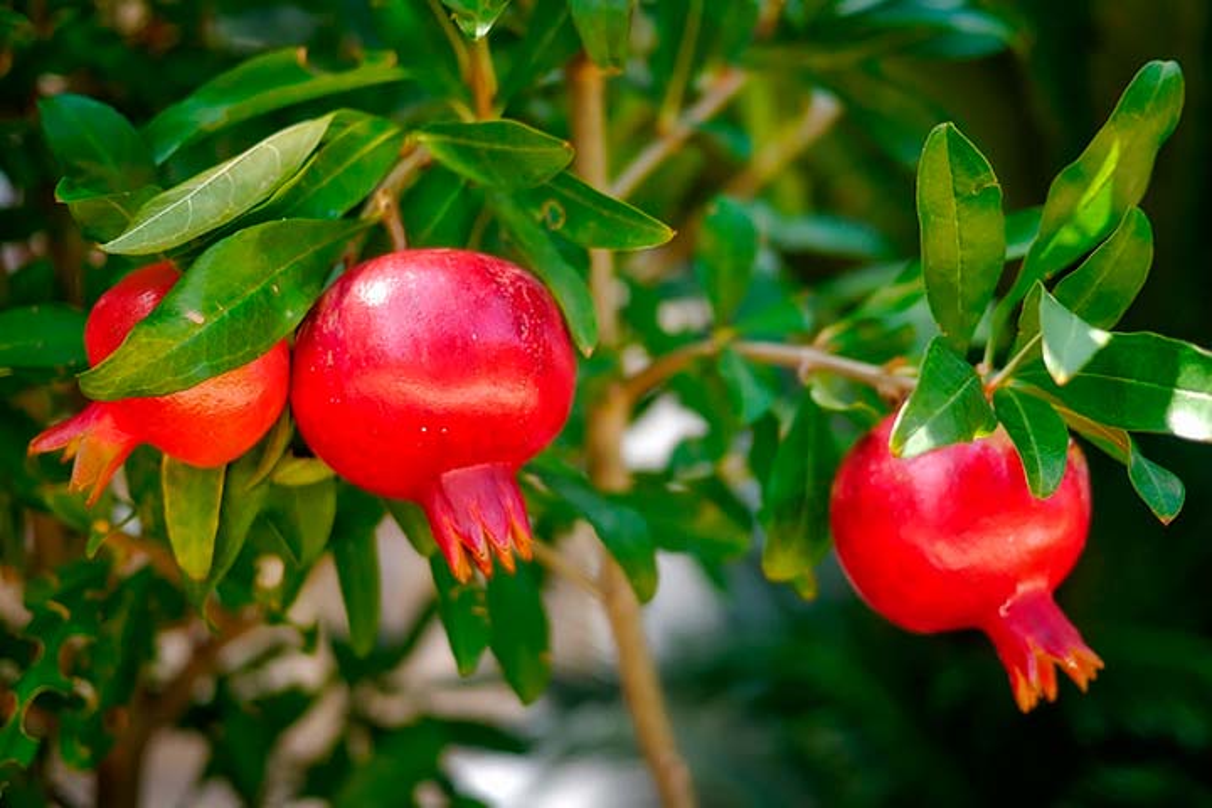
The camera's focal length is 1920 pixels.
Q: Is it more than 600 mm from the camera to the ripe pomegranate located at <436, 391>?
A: No.
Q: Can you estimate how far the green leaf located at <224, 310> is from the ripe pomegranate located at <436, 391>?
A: 54 mm.
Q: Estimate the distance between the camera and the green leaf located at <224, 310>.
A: 450 mm.
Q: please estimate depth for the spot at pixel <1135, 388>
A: 478 mm.
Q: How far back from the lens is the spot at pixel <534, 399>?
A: 458 mm.
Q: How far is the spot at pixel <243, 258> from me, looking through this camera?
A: 460 mm.
